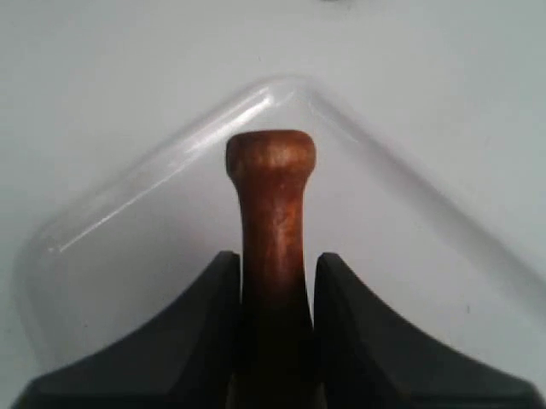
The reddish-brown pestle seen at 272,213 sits 0.103 m from the camera.
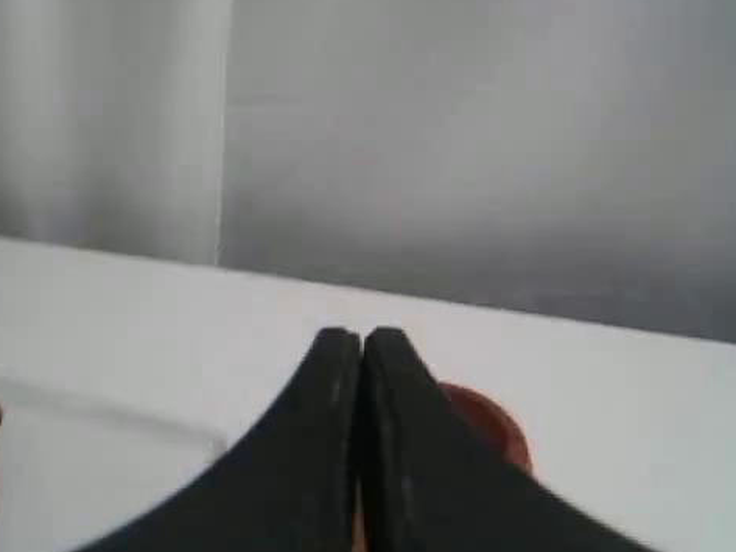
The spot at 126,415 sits 0.558 m from the camera.
